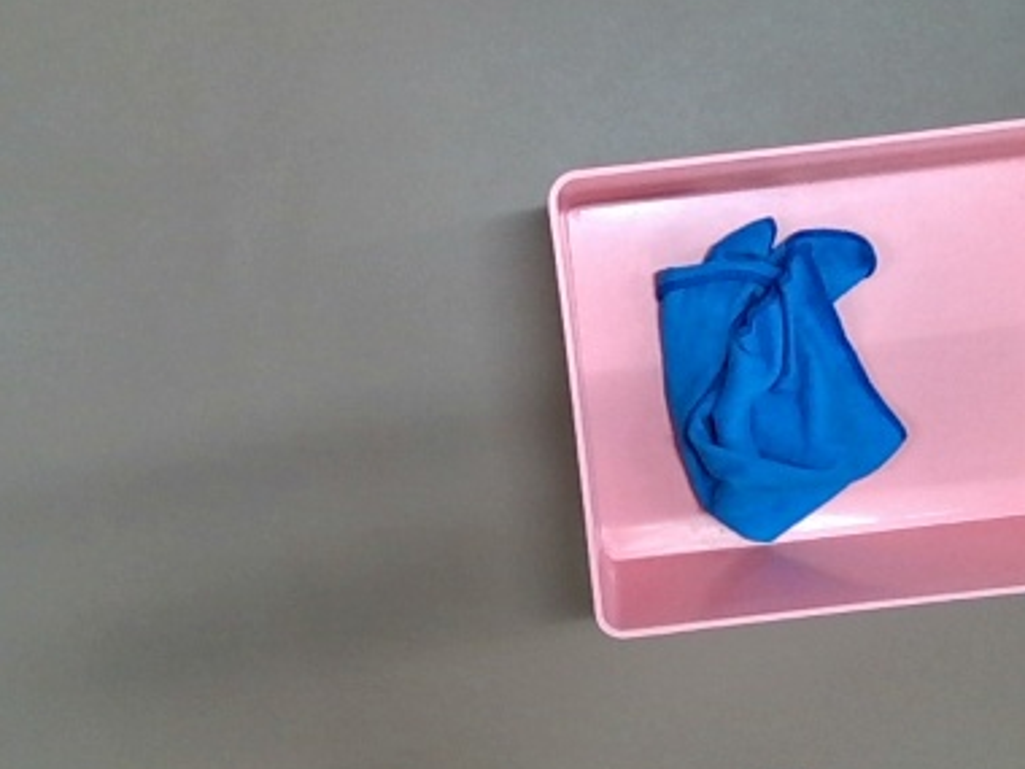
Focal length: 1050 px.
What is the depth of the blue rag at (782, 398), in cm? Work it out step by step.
Real size ≈ 17.3 cm
Endpoints: (753, 223), (803, 516)
Size in the image = √((803 - 753)² + (516 - 223)²) = 297 px
Depth = focal length · real size / size in the image = 1050 · 17.3 / 297 = 61.2 cm
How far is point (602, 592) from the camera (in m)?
0.563
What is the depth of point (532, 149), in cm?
60.5
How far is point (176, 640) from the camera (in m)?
0.659
